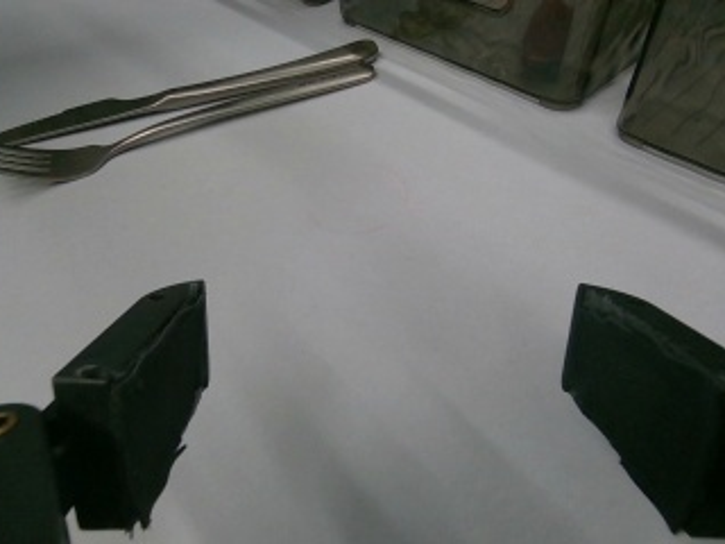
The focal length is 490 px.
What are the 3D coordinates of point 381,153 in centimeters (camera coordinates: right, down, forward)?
(0.8, -4.9, 20.3)

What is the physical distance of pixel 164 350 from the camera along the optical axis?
0.237 feet

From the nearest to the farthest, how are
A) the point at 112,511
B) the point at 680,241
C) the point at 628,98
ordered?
the point at 112,511
the point at 680,241
the point at 628,98

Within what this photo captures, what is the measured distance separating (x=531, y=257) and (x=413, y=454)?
0.248ft

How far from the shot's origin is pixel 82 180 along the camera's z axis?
21.1cm

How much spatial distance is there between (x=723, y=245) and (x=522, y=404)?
0.09m

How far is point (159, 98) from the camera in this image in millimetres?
238

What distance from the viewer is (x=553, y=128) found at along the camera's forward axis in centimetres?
20.3

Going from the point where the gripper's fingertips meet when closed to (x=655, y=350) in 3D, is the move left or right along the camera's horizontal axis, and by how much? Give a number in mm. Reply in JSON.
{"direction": "right", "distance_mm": 38}

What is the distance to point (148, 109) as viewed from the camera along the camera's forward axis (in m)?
0.24

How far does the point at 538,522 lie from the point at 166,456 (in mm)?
85

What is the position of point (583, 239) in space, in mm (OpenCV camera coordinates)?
(72, -11, 166)

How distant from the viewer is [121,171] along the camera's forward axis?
0.21m

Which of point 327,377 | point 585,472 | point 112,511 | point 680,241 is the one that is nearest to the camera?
point 112,511

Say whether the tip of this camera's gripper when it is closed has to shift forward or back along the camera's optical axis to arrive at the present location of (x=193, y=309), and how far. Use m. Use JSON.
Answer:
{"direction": "back", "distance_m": 0.029}

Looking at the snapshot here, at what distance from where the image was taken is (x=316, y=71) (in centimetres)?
24.3

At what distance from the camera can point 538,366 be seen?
13.8cm

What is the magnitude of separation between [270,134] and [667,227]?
0.517ft

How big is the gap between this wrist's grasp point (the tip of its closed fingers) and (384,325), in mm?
39

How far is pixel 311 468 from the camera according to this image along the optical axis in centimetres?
12.5

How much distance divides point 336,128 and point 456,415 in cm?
13.8

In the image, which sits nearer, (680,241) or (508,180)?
(680,241)

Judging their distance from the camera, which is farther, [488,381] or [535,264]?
[535,264]

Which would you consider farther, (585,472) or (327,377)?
(327,377)

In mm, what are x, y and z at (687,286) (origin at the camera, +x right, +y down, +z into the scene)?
(96, 4, 151)

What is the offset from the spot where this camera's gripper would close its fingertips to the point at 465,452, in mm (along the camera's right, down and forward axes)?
(23, 39, 12)

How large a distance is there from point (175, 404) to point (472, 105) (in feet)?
0.61
